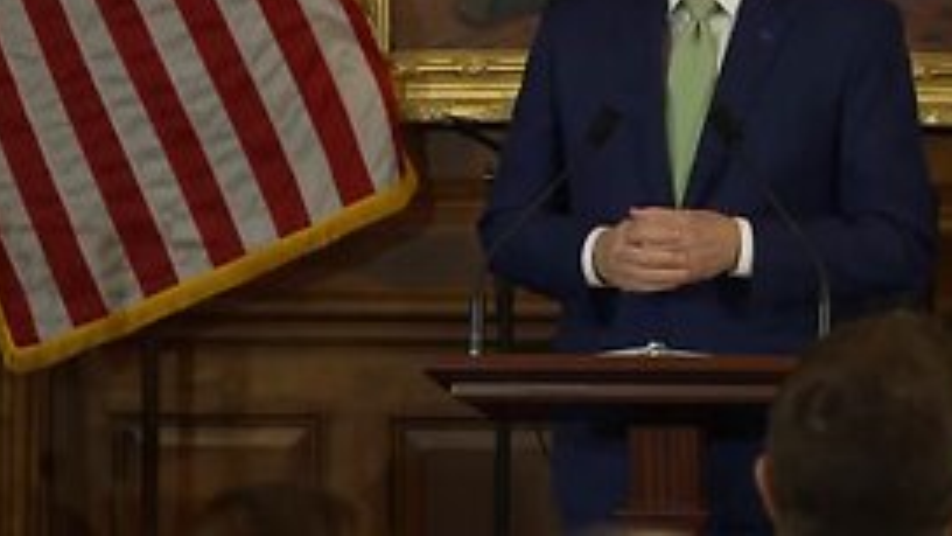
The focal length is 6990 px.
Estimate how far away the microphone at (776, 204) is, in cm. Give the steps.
Edges: (720, 101), (831, 328)
Actual size across the view ≈ 41.8 cm
Apparent size = √((831 - 720)² + (328 - 101)²) = 253 px
Depth = focal length × actual size / apparent size = 6990 × 41.8 / 253 = 1154.9 cm
